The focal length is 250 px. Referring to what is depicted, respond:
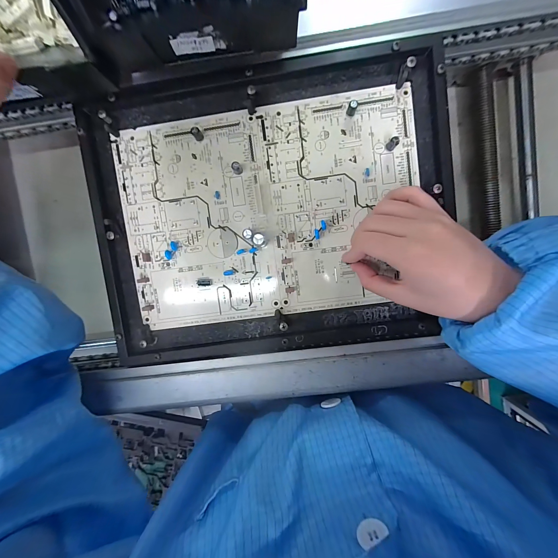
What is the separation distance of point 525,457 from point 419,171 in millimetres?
264

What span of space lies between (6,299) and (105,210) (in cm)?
11.5

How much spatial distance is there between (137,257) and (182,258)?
1.81 inches

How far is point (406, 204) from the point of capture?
0.615ft

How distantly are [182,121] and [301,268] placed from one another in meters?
0.181

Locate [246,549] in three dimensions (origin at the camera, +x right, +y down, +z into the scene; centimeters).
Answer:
(-1.9, 16.3, 14.8)

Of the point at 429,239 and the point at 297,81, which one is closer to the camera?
the point at 429,239

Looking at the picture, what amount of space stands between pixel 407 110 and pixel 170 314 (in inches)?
11.82

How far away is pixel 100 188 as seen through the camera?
0.240m

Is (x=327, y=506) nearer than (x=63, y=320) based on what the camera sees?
Yes

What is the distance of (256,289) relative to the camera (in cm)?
24.6

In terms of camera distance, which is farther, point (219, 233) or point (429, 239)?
point (219, 233)

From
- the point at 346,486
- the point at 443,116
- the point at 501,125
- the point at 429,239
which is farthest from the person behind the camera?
the point at 501,125

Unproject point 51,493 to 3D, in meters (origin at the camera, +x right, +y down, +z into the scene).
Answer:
(-0.185, 0.175, 0.200)

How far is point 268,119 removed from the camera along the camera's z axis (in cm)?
23.2

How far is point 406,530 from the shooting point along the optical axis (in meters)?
0.160

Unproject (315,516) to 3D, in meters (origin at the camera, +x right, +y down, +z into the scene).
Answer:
(0.025, 0.166, 0.172)

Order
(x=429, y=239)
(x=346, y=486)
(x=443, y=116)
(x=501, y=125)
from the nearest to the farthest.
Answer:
(x=429, y=239) → (x=346, y=486) → (x=443, y=116) → (x=501, y=125)

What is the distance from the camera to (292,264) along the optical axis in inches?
9.53

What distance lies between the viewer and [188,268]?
24.8 centimetres

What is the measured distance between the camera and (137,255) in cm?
24.8

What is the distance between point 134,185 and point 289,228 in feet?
0.523

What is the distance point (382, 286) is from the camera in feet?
0.672
